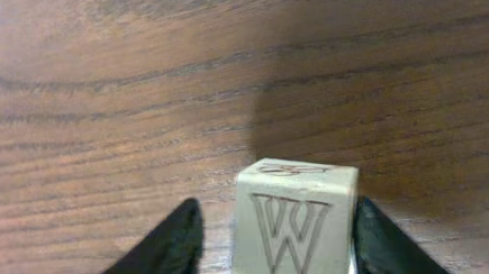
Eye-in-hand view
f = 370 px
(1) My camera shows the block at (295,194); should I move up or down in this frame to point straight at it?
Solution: up
